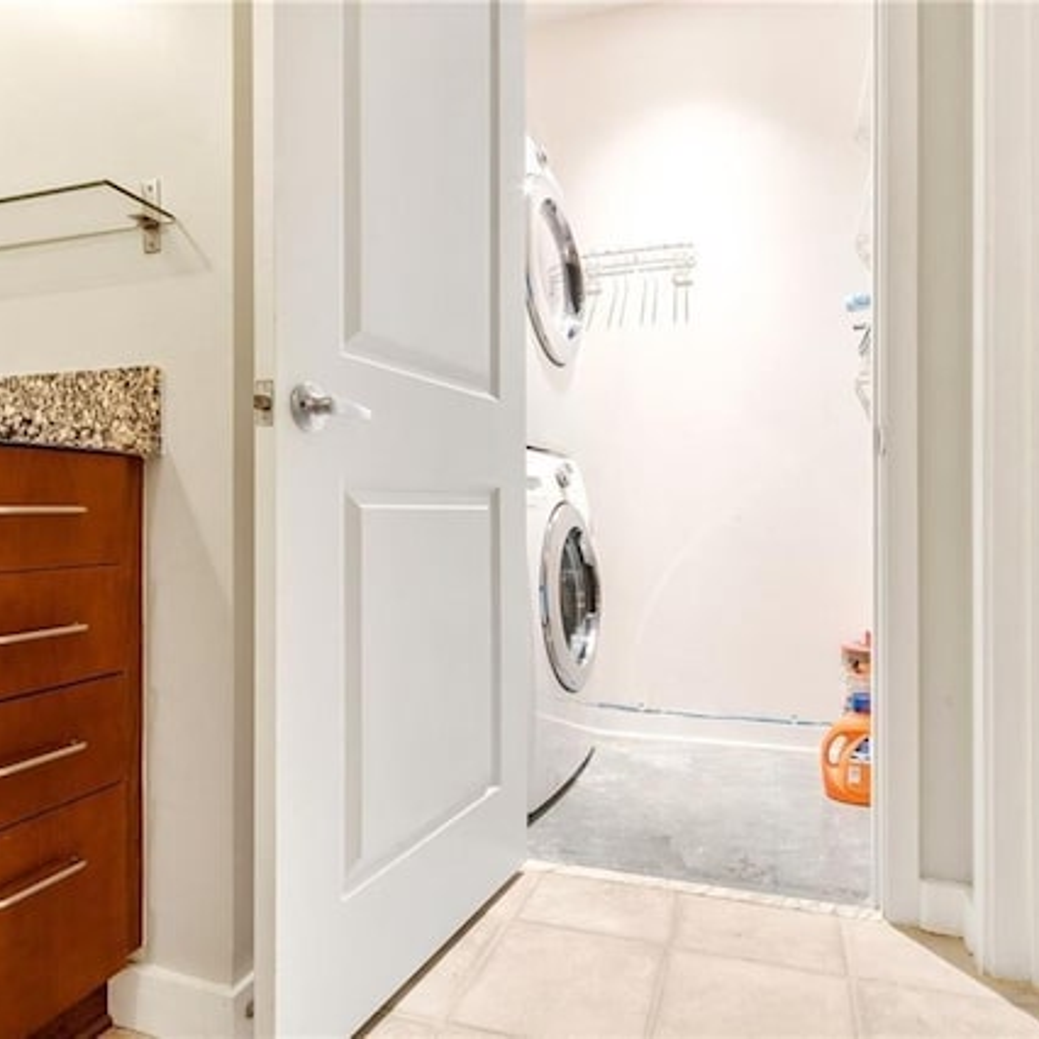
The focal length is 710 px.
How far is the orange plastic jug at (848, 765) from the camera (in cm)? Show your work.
Endpoints: (849, 712), (848, 805)
Actual size ≈ 26.0 cm
Apparent size = √((849 - 848)² + (805 - 712)²) = 93 px
Depth = focal length · actual size / apparent size = 710 · 26.0 / 93 = 198.5 cm
